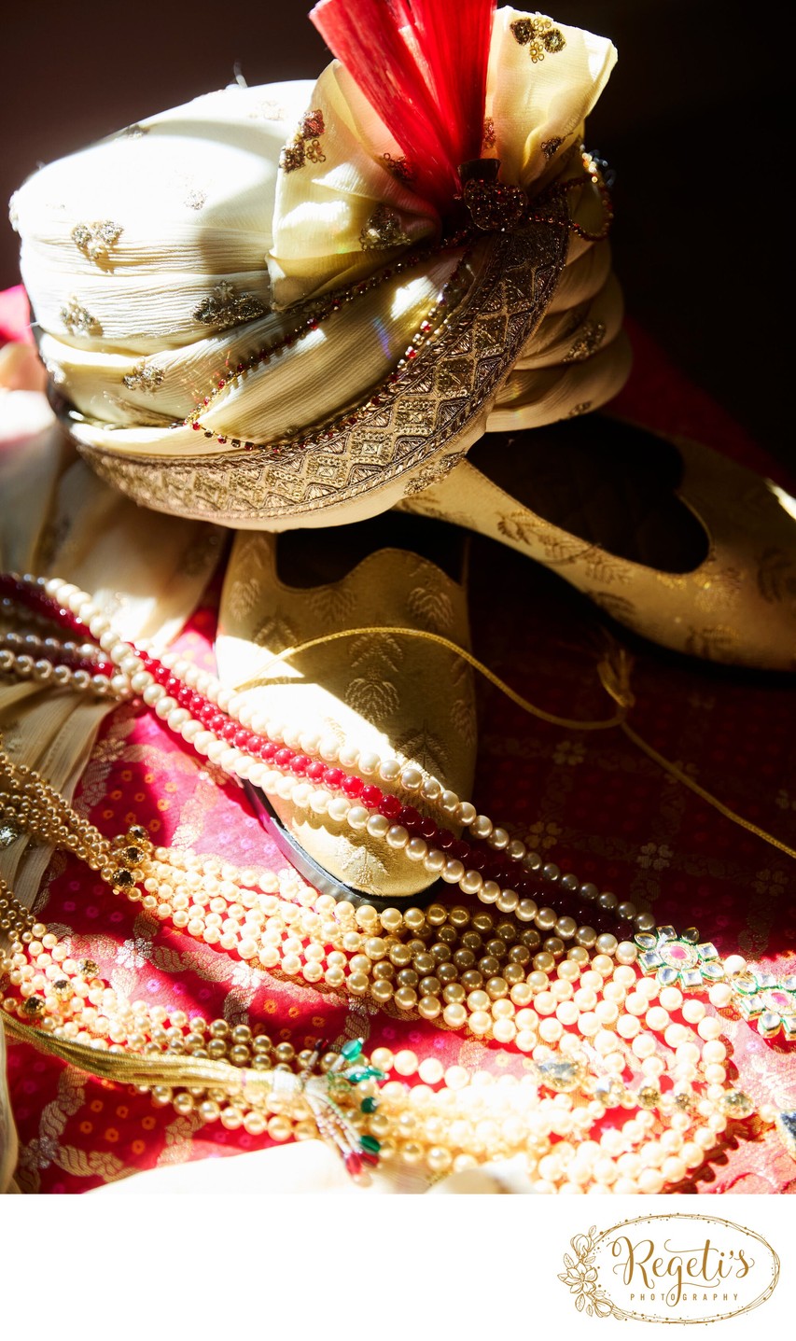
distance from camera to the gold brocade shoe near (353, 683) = 58.5 centimeters
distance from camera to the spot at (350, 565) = 62.3 centimeters
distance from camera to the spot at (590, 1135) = 51.3 centimeters
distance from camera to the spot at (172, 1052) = 51.8 centimeters
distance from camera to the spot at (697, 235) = 81.1 centimeters
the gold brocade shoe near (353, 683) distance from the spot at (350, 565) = 6.2 centimeters
